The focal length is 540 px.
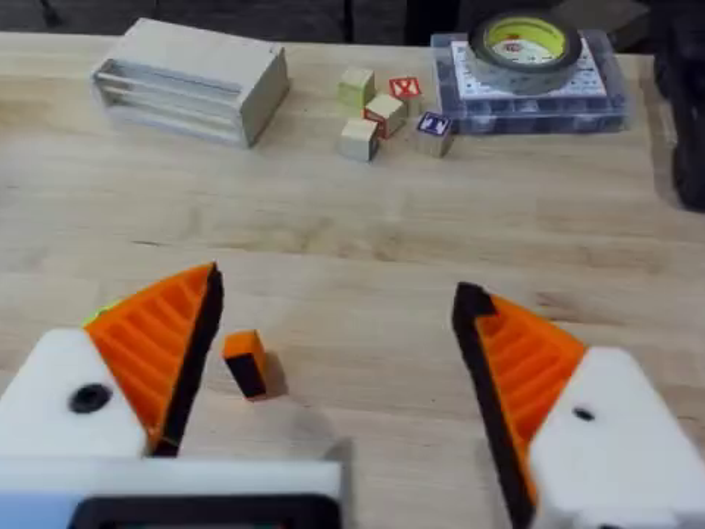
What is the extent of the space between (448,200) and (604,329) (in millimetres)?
177

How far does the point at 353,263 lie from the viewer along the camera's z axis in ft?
1.58

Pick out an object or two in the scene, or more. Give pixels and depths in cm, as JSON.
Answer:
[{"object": "tape roll", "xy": [530, 59], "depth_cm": 57.6}]

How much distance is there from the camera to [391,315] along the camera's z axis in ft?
1.49

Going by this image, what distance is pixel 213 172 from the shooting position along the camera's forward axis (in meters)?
0.55

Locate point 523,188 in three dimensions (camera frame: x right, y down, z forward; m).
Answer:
(0.165, -0.073, 0.526)

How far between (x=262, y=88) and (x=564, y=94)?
0.31 meters

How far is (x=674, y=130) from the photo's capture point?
564mm

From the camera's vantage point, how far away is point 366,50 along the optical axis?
0.65 m

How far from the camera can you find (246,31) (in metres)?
2.13

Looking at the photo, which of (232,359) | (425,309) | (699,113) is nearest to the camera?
(232,359)

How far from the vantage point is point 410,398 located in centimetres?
41.6

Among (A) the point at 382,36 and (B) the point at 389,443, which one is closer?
(B) the point at 389,443

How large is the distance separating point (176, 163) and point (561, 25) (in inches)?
16.85

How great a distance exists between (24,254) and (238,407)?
0.27 meters

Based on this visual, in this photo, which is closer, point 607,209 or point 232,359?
point 232,359

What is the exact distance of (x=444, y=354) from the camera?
435 millimetres

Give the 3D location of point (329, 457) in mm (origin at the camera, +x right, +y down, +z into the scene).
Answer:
(-17, 141, 393)
